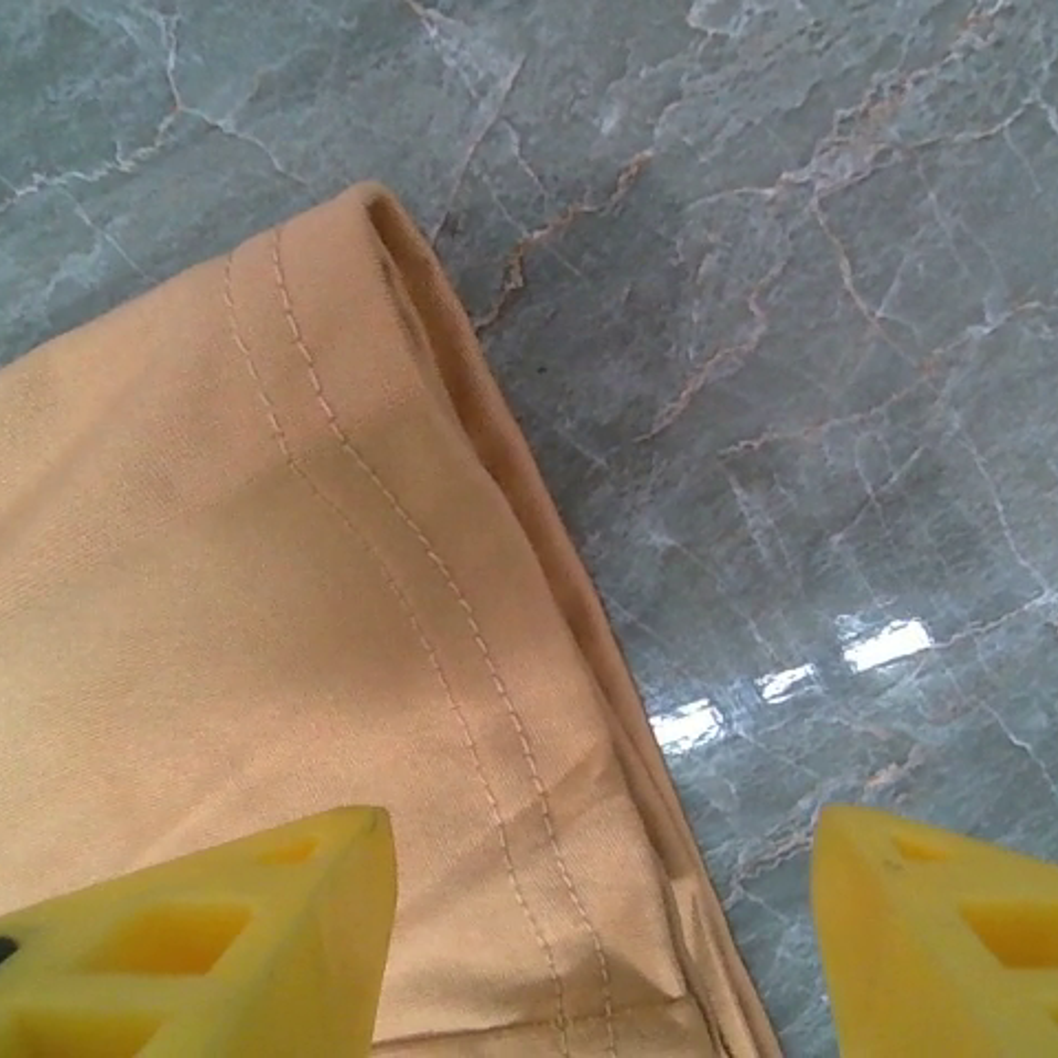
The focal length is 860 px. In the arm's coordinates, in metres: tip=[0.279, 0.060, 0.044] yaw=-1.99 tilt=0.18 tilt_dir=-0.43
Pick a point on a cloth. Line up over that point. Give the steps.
Cloth: at (236, 574)
Where the gripper would land: (604, 752)
Gap right in the picture: about -0.046 m
Gap up in the picture: about 0.024 m
Picture right, in the arm's axes = (cos(yaw), sin(yaw)) = (cos(-1.99), sin(-1.99)) = (-0.407, -0.913)
Picture up, in the arm's axes = (-sin(yaw), cos(yaw)) = (0.913, -0.407)
Move = gap right * picture right + gap up * picture up = -0.046 * (-0.407, -0.913) + 0.024 * (0.913, -0.407) = (0.041, 0.032) m
Goal = tip + move = (0.279, 0.060) + (0.041, 0.032) = (0.320, 0.092) m
Length of the move = sqrt(0.041^2 + 0.032^2) = 0.052 m
Lined up before moving (within 0.02 m)? 0.052 >= 0.02, so no
